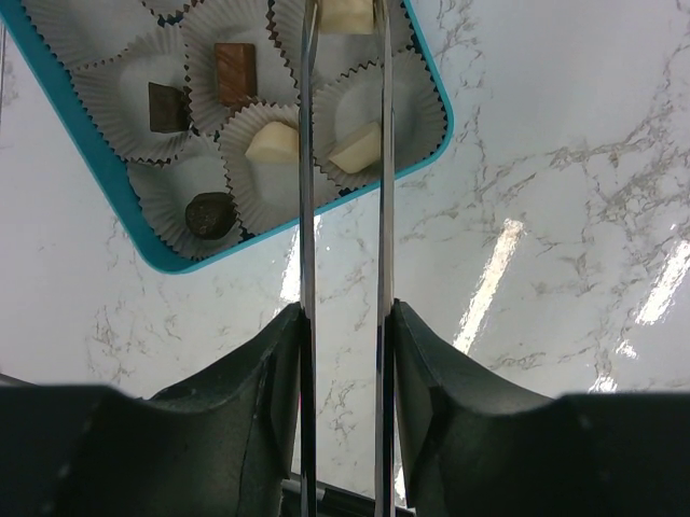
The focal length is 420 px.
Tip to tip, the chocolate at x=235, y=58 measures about 38mm.
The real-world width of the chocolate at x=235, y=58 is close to 22mm.
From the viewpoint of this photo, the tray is 239mm away.
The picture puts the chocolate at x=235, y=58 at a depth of 238mm.
